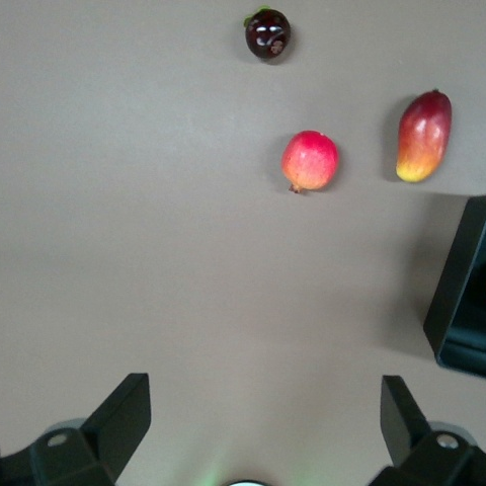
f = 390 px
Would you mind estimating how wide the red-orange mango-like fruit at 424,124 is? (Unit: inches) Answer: 2.5 inches
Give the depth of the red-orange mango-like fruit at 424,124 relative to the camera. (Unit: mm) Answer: 510 millimetres
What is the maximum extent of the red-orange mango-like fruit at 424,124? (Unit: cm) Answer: 11.5 centimetres
